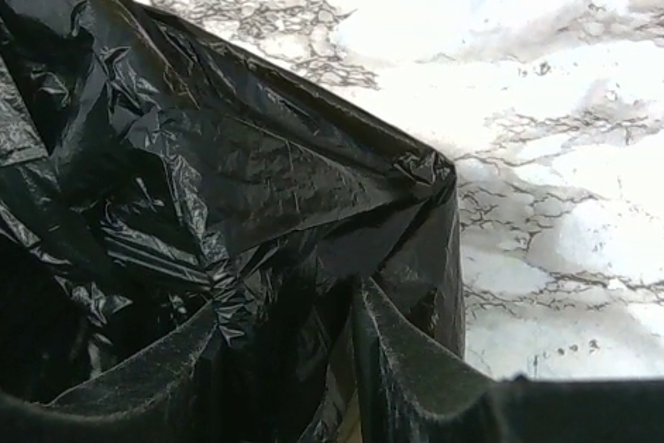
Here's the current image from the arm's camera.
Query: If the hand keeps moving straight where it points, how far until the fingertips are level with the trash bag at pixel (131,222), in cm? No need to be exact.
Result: Approximately 1 centimetre.
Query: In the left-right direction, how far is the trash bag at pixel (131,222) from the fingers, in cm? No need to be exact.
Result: 5 centimetres to the left.
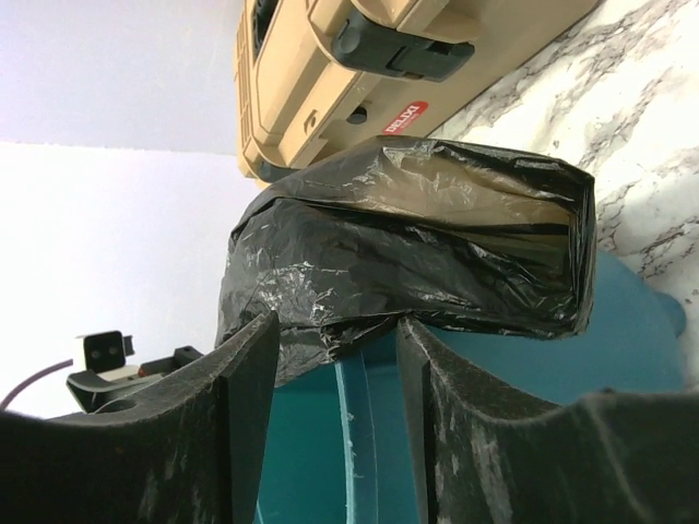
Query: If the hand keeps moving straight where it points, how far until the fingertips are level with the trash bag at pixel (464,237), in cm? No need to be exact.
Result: Approximately 3 centimetres.
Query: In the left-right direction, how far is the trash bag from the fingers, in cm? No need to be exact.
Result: 5 centimetres to the right.
